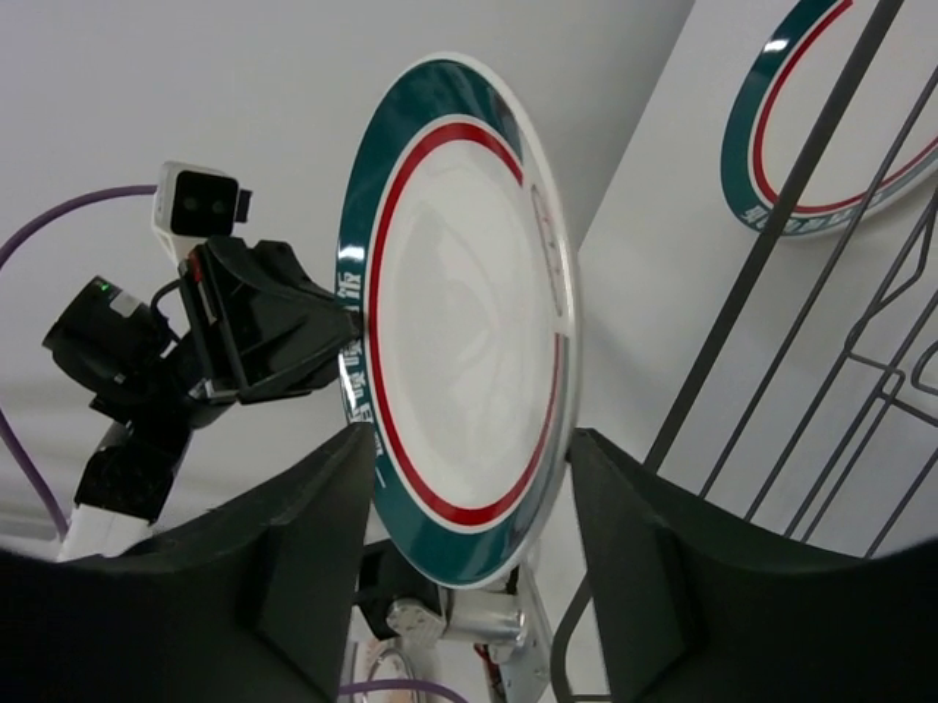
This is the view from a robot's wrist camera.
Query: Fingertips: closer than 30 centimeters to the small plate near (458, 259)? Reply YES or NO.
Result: YES
